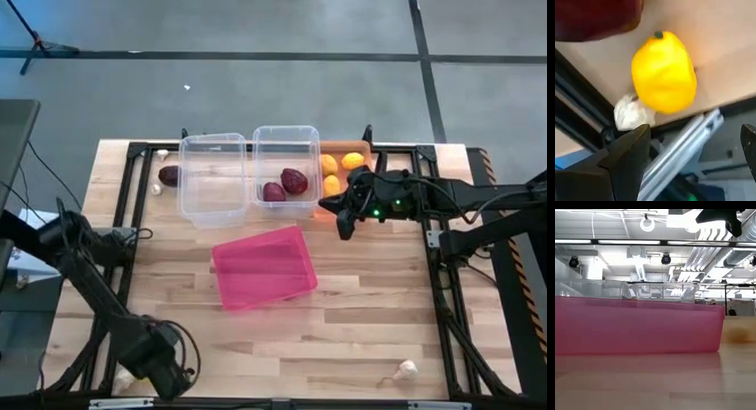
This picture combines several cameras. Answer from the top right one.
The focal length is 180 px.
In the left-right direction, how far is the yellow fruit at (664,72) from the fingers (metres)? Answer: It comes to 0.023 metres to the left.
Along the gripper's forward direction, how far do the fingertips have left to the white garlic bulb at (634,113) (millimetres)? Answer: About 67 millimetres, forward only.
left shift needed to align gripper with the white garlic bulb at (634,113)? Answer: yep
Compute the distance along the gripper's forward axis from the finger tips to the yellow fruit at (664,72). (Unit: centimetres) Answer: 3.6 centimetres or so.
